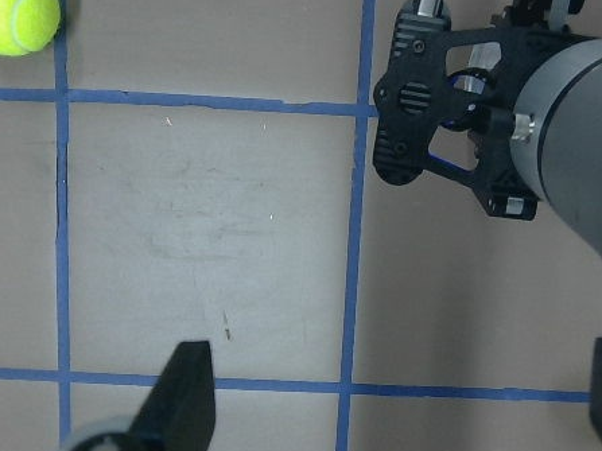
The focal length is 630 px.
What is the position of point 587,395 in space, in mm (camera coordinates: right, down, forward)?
(247, 147, 529)

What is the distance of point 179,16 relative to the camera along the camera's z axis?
1.610 ft

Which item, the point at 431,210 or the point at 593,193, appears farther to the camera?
the point at 431,210

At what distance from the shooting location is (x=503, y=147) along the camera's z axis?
0.263 m

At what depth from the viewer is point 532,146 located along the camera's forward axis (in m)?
0.234

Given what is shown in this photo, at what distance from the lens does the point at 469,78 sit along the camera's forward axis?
0.313m

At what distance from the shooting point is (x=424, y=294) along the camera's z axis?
1.709ft

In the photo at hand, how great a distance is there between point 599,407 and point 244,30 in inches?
16.43

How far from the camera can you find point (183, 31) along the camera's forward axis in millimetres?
493

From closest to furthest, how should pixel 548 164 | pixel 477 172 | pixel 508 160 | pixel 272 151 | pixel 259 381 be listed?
1. pixel 548 164
2. pixel 508 160
3. pixel 477 172
4. pixel 272 151
5. pixel 259 381

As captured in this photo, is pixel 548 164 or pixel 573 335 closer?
pixel 548 164

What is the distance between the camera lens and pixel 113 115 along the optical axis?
50.8cm

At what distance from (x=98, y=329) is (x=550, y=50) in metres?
0.420

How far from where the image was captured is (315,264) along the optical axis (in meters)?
0.521

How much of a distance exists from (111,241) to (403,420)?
28.7 centimetres

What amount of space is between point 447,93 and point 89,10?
0.331m

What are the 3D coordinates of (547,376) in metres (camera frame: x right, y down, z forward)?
(0.211, 0.129, 0.528)

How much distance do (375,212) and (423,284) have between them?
0.242 ft

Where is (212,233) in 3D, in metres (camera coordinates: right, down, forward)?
(-0.072, 0.006, 0.522)

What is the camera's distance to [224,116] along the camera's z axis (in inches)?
19.81

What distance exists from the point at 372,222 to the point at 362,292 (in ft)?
0.196

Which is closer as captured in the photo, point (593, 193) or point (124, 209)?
point (593, 193)

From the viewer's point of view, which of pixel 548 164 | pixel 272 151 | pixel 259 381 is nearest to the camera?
pixel 548 164
